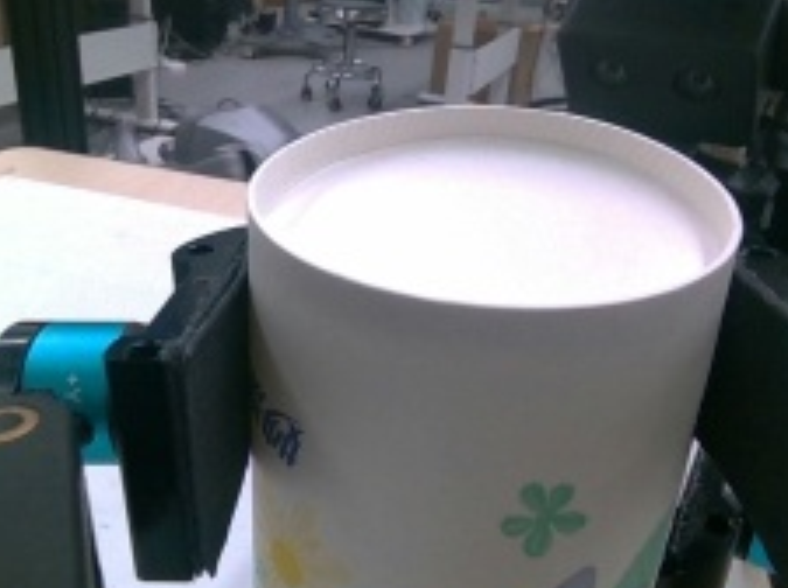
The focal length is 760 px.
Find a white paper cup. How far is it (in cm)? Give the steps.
Pixel: (492, 246)
Edge pixels: (260, 400), (698, 400)
Span in pixels = 698 - 260 = 438 px
True span ≈ 4.9 cm
Depth = focal length × true span / span in pixels = 760 × 4.9 / 438 = 8.5 cm
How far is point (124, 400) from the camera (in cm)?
7.5
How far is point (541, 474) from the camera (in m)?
0.077
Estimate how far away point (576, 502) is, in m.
0.080
